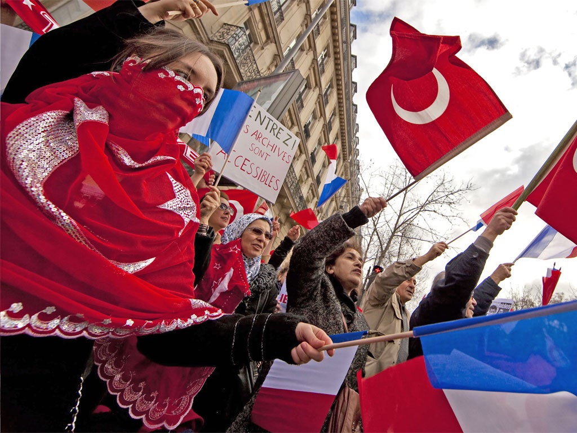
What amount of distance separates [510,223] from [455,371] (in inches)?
65.5

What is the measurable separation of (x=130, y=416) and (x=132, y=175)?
822mm

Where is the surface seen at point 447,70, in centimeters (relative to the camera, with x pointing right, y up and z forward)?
(137, 126, 311)

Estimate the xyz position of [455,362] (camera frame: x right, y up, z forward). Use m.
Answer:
(0.58, -0.50, 1.24)

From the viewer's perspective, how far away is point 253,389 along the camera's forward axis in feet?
7.13

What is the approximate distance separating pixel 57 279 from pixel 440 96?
315 cm

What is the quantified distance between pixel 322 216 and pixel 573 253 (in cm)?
2475

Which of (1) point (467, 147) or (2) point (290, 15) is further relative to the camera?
(2) point (290, 15)

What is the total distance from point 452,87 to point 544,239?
7.91 feet

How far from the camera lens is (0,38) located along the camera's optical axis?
246 centimetres

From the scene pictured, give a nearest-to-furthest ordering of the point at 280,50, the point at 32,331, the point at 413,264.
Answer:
the point at 32,331
the point at 413,264
the point at 280,50

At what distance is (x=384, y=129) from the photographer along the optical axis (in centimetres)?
336

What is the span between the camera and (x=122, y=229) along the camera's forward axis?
45.7 inches

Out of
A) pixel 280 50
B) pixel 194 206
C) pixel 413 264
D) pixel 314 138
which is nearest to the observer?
pixel 194 206

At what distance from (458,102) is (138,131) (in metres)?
2.73

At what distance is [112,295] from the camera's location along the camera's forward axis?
3.55 feet

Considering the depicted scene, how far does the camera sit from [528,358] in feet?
3.79

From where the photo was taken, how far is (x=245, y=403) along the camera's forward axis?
2230mm

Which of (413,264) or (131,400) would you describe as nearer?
(131,400)

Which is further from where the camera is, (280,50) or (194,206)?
(280,50)

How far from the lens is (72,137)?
1.17 m

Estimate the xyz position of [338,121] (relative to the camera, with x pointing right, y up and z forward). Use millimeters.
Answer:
(3634, 6842, 25922)

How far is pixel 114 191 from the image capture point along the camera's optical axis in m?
1.12
